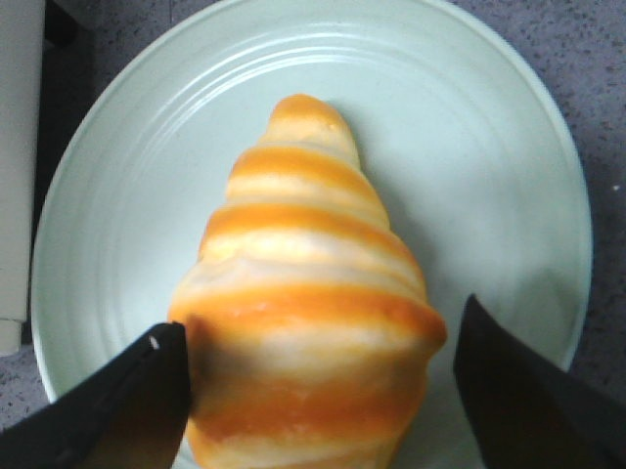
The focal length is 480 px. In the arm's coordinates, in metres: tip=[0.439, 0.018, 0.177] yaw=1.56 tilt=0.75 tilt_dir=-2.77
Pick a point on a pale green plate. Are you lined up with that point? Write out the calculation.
Pale green plate: pixel (470, 158)
Where the gripper would land if it went straight down: (322, 355)
Offset right in the picture ≈ 0.039 m
Offset up in the picture ≈ 0.065 m
Picture right, in the arm's axes = (cos(yaw), sin(yaw)) = (cos(1.56), sin(1.56)) = (0.011, 1.000)
Picture up, in the arm's axes = (-sin(yaw), cos(yaw)) = (-1.000, 0.011)
Move = offset right × picture right + offset up × picture up = 0.039 × (0.011, 1.000) + 0.065 × (-1.000, 0.011) = (-0.065, 0.040) m
Goal = tip + move = (0.439, 0.018) + (-0.065, 0.040) = (0.374, 0.058) m
Length of the move = √((-0.065)² + 0.040²) = 0.076 m
Lined up (within 0.02 m)? 0.076 ≥ 0.02, so no
